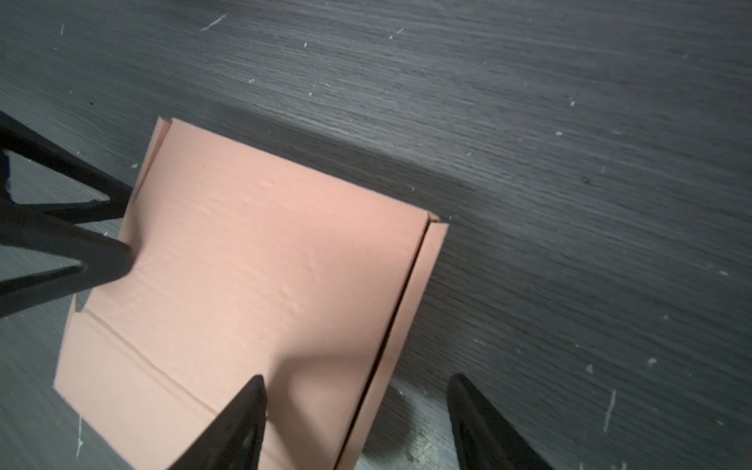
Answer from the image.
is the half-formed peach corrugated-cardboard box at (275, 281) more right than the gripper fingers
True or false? false
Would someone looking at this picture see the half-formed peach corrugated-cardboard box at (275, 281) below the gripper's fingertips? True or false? false
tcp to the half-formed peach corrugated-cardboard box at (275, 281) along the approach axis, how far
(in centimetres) ~2.7 centimetres
